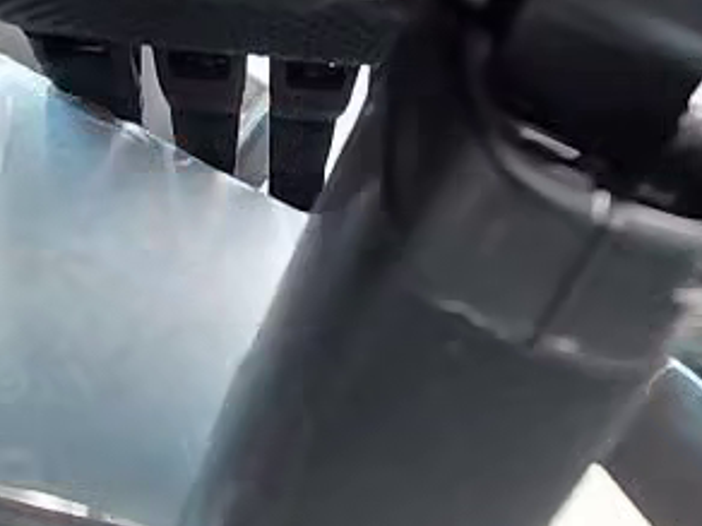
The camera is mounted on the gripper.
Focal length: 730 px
Input: If I'm looking through this camera, how far away is the spot at <171, 20>?
Output: 7.2 cm
Input: So how far away from us is the spot at <671, 87> in this picture?
Output: 5.7 cm
Input: Which has the larger distance to the camera, the spot at <623, 162> or the spot at <181, 157>?
Output: the spot at <181, 157>
Input: For my depth test, please say which of the spot at <186, 277> and the spot at <373, 498> is the farther object.
Output: the spot at <186, 277>
Input: Camera distance of the spot at <147, 344>?
Output: 10.0 cm
